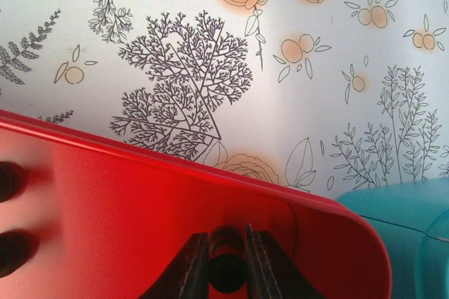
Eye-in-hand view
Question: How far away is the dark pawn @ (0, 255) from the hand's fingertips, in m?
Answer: 0.079

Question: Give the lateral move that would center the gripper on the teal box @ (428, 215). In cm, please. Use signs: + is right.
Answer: 6.8

